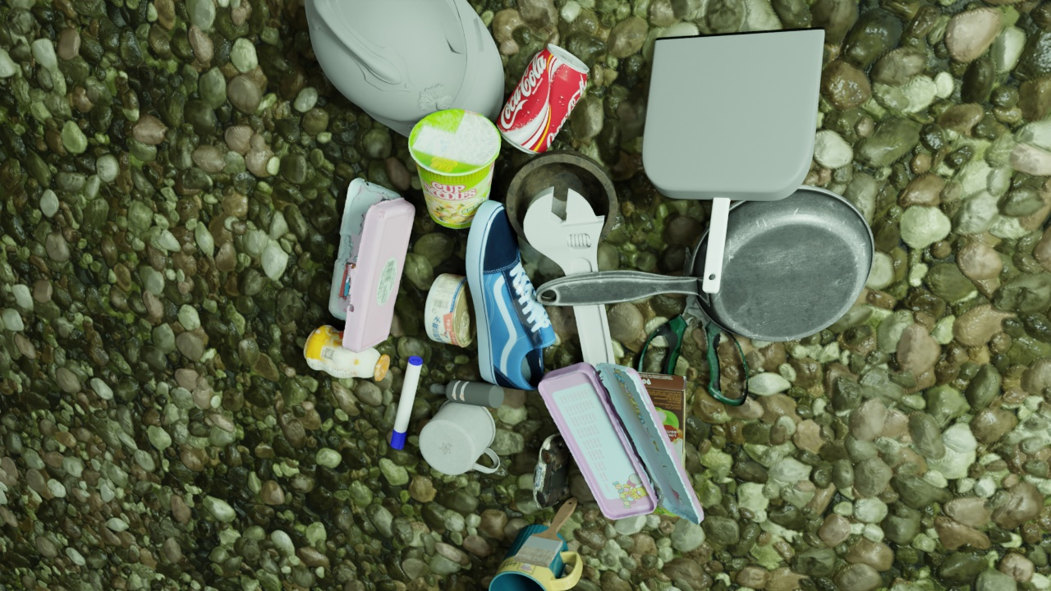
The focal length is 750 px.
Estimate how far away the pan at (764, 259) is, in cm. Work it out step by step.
Endpoints: (541, 302), (867, 223)
Actual size ≈ 35.7 cm
Apparent size = √((867 - 541)² + (302 - 223)²) = 335 px
Depth = focal length · actual size / apparent size = 750 · 35.7 / 335 = 79.9 cm
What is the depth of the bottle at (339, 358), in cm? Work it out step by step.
Endpoints: (307, 338), (384, 377)
Actual size ≈ 11.6 cm
Apparent size = √((384 - 307)² + (377 - 338)²) = 86 px
Depth = focal length · actual size / apparent size = 750 · 11.6 / 86 = 101.2 cm
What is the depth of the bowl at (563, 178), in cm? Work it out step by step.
Endpoints: (504, 201), (618, 201)
Actual size ≈ 12.7 cm
Apparent size = 618 - 504 = 114 px
Depth = focal length · actual size / apparent size = 750 · 12.7 / 114 = 83.6 cm
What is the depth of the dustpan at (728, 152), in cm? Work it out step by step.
Endpoints: (740, 33), (713, 295)
Actual size ≈ 25.9 cm
Apparent size = √((740 - 713)² + (295 - 33)²) = 263 px
Depth = focal length · actual size / apparent size = 750 · 25.9 / 263 = 73.9 cm
